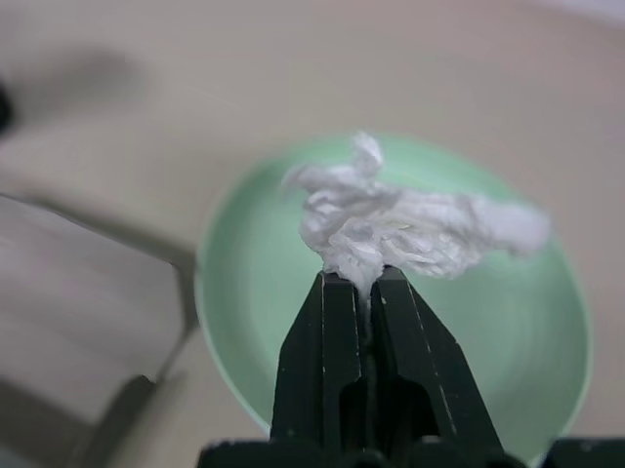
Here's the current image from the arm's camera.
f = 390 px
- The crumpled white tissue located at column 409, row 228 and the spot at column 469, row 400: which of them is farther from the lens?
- The crumpled white tissue located at column 409, row 228
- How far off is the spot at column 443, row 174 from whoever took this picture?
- 25.3 cm
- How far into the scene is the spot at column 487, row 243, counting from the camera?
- 9.5 cm
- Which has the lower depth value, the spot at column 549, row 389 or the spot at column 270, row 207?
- The spot at column 549, row 389
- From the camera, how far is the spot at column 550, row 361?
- 18.7 cm
